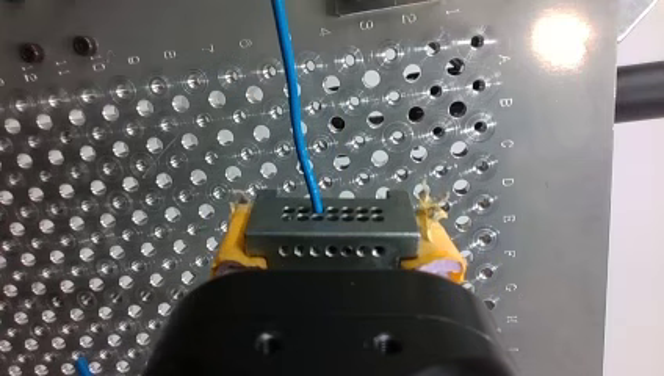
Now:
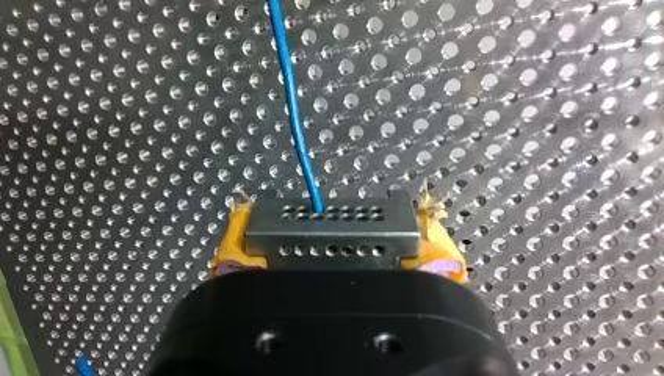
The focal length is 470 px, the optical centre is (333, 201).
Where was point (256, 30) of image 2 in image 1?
out of view
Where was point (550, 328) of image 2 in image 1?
out of view
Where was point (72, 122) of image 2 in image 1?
out of view
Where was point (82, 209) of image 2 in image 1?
out of view
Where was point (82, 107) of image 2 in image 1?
out of view
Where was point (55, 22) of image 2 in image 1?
out of view
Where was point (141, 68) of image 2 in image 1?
out of view
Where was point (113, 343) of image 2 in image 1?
out of view
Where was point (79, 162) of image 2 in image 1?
out of view
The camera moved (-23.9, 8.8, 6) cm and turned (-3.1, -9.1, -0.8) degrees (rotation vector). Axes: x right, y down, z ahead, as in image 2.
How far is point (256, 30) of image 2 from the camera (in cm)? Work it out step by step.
Same point in image 1: out of view, so can't triangulate
Depth by eye ~ 31.6 cm
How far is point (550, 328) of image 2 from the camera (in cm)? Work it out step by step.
Same point in image 1: out of view, so can't triangulate
Depth by eye ~ 32.9 cm
